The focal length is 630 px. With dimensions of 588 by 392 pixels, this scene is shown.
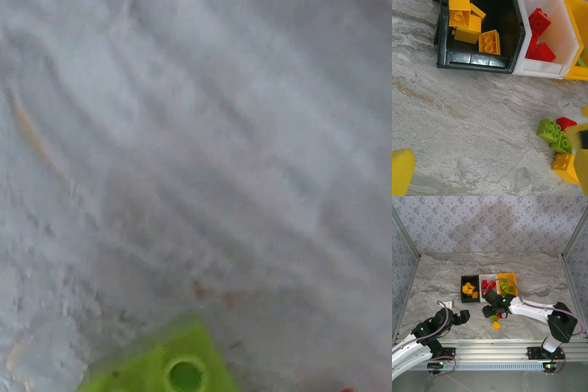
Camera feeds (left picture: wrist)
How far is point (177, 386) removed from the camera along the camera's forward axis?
13.2cm

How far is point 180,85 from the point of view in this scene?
154 millimetres

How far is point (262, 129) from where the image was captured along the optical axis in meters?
0.155

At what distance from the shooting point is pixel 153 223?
0.154 metres

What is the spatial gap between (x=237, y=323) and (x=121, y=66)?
0.225 feet

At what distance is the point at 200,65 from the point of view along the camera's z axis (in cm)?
15.5

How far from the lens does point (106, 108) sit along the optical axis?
154 millimetres

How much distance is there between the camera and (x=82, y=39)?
153 mm

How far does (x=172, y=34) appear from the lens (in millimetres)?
154

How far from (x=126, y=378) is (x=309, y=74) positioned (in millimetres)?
83

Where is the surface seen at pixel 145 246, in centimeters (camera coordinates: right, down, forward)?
(-1.3, 1.2, 15.3)

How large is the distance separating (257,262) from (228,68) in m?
0.047

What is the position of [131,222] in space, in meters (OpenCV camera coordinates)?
(-0.016, 0.007, 0.153)

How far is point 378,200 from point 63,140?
0.077 metres

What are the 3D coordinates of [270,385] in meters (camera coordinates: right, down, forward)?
(0.018, 0.046, 0.154)

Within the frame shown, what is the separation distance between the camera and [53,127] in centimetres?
15.3

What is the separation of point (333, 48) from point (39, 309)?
9.4 centimetres
